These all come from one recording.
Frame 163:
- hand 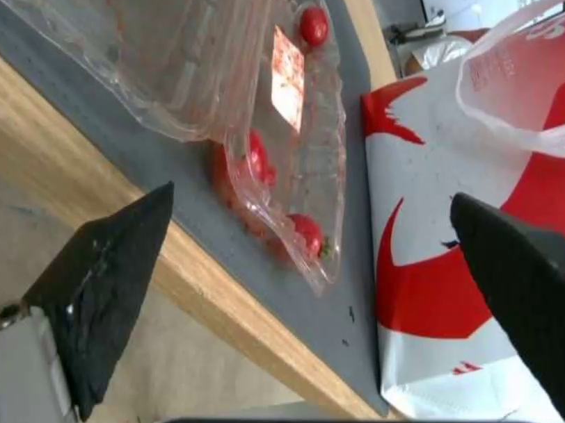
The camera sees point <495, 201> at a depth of 267mm.
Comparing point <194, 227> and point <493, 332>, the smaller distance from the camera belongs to point <194, 227>.
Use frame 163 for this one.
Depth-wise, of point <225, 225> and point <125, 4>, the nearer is point <125, 4>.
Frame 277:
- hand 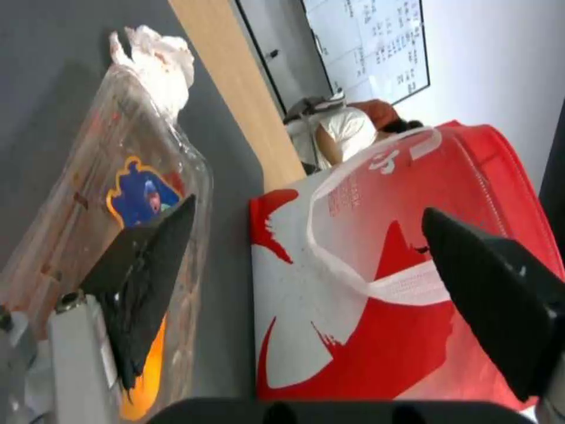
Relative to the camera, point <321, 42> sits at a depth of 2925mm.
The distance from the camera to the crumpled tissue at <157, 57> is 239mm.
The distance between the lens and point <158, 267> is 91mm.
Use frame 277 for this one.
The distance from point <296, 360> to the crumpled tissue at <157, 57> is 238mm.
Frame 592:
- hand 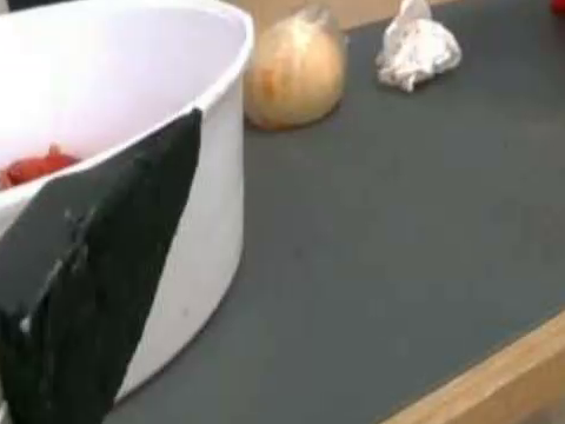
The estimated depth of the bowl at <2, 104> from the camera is 368mm.
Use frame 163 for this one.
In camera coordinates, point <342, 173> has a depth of 212mm.
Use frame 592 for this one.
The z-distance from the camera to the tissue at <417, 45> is 452mm.
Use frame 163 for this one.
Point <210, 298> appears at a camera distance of 145mm.
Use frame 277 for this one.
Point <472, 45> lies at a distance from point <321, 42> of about 1445mm.
